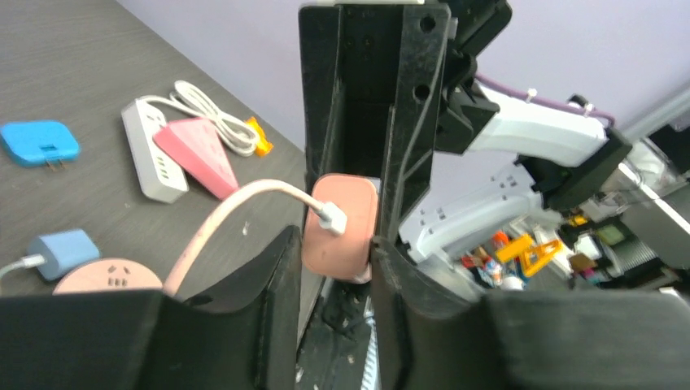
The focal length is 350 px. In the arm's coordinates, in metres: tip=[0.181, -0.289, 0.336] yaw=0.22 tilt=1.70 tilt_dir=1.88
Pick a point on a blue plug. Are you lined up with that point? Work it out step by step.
Blue plug: at (65, 248)
Spot straight below the gripper: (337, 239)
Gap right in the image ≈ -0.136 m
Gap up in the image ≈ 0.134 m (measured parallel to the ground, though from here the point appears below the landing spot)
Image right, in the arm's axes = (cos(yaw), sin(yaw)) = (cos(0.22), sin(0.22)) = (0.976, 0.218)
Image up, in the arm's axes = (-sin(yaw), cos(yaw)) = (-0.218, 0.976)
Move = gap right × image right + gap up × image up = -0.136 × (0.976, 0.218) + 0.134 × (-0.218, 0.976) = (-0.162, 0.101) m
Target = tip + move = (0.181, -0.289) + (-0.162, 0.101) = (0.019, -0.188) m
Distance to move = √((-0.162)² + 0.101²) = 0.191 m
Lined up (within 0.02 m)? 0.191 ≥ 0.02, so no
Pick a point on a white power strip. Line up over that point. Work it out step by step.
White power strip: at (159, 171)
Spot straight below the gripper: (337, 239)
Gap right in the image ≈ -0.100 m
Gap up in the image ≈ 0.271 m
Image right, in the arm's axes = (cos(yaw), sin(yaw)) = (cos(0.22), sin(0.22)) = (0.976, 0.218)
Image up, in the arm's axes = (-sin(yaw), cos(yaw)) = (-0.218, 0.976)
Move = gap right × image right + gap up × image up = -0.100 × (0.976, 0.218) + 0.271 × (-0.218, 0.976) = (-0.157, 0.243) m
Target = tip + move = (0.181, -0.289) + (-0.157, 0.243) = (0.024, -0.046) m
Distance to move = √((-0.157)² + 0.243²) = 0.289 m
Lined up to begin with (within 0.02 m)? 0.289 ≥ 0.02, so no
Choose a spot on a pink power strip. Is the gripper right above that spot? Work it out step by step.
Pink power strip: at (188, 140)
Spot straight below the gripper: (337, 239)
Gap right in the image ≈ -0.089 m
Gap up in the image ≈ 0.342 m
Image right, in the arm's axes = (cos(yaw), sin(yaw)) = (cos(0.22), sin(0.22)) = (0.976, 0.218)
Image up, in the arm's axes = (-sin(yaw), cos(yaw)) = (-0.218, 0.976)
Move = gap right × image right + gap up × image up = -0.089 × (0.976, 0.218) + 0.342 × (-0.218, 0.976) = (-0.161, 0.314) m
Target = tip + move = (0.181, -0.289) + (-0.161, 0.314) = (0.020, 0.025) m
Distance to move = √((-0.161)² + 0.314²) = 0.353 m
Lined up (within 0.02 m)? 0.353 ≥ 0.02, so no
